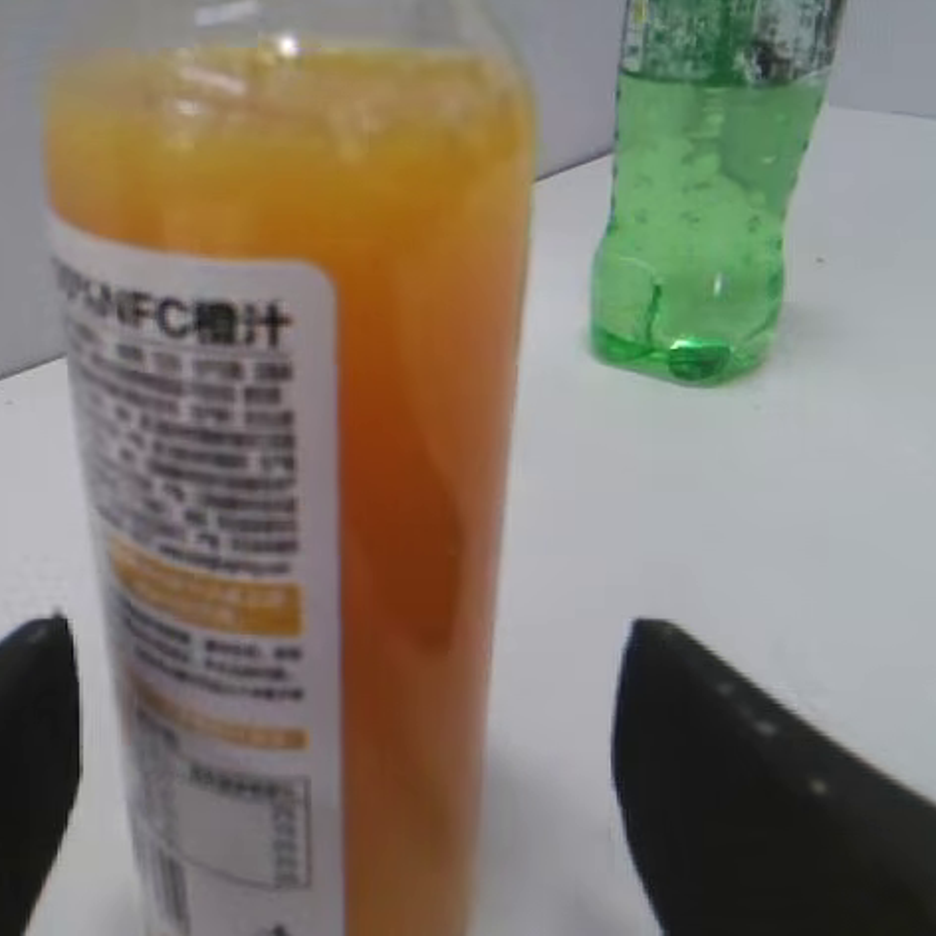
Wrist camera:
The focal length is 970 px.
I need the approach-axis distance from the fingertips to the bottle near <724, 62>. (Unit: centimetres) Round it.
about 22 centimetres
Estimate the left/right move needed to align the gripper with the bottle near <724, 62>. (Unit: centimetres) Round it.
12 centimetres to the right
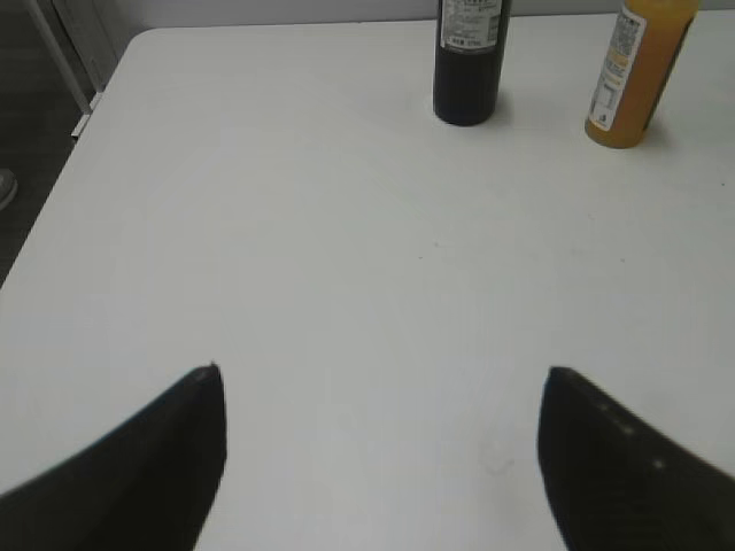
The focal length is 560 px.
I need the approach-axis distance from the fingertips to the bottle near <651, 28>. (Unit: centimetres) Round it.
about 31 centimetres
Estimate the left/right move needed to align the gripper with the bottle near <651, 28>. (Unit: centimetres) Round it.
19 centimetres to the right
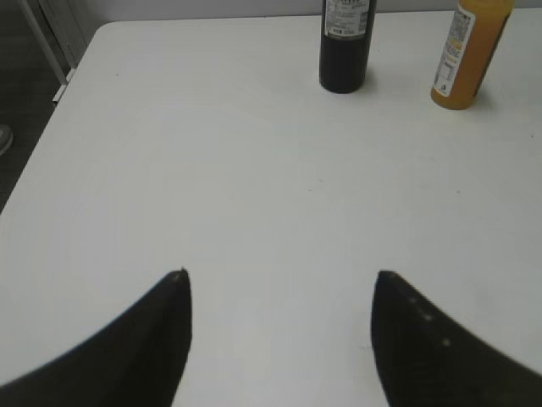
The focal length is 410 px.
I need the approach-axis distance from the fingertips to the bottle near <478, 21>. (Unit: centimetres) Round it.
about 32 centimetres
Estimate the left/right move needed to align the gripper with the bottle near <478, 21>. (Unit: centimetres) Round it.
18 centimetres to the right
